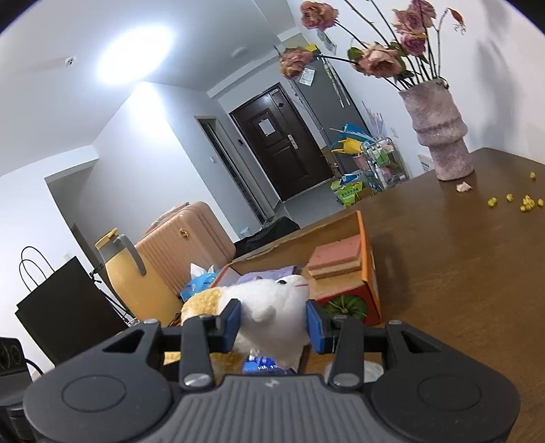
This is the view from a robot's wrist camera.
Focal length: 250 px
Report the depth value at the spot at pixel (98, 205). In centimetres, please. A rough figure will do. Somewhere near 331 cm.
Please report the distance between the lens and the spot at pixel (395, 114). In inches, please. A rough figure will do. I'd say 54 in.
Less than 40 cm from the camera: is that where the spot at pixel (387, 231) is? nope
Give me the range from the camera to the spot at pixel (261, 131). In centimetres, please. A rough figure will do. Its depth is about 457 cm.
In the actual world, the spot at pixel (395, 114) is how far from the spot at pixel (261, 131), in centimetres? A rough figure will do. About 363 cm.
